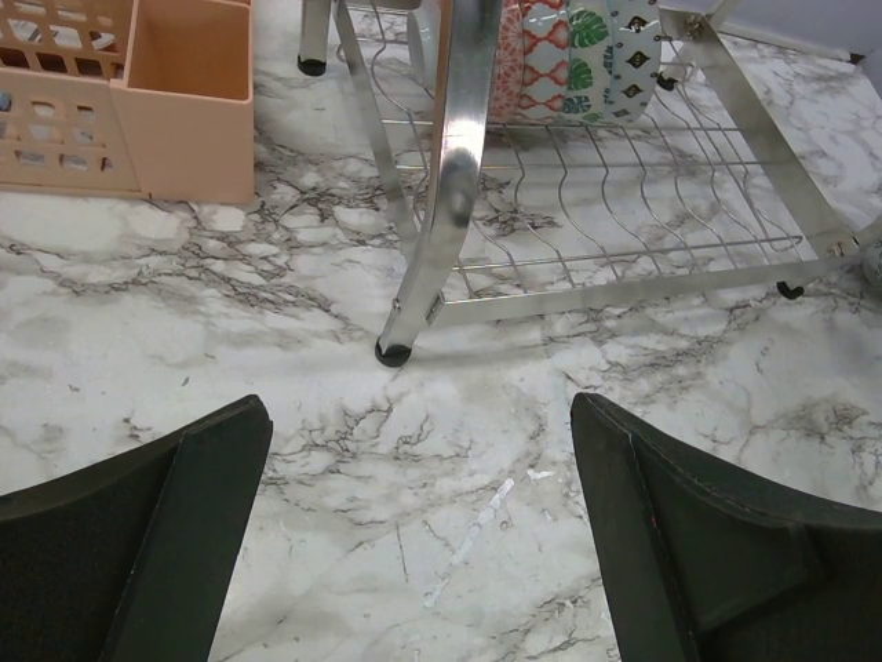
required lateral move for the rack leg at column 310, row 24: Left.
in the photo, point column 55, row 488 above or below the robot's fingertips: Below.
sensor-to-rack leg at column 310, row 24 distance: 16.1 in.
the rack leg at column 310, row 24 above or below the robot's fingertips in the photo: Above.
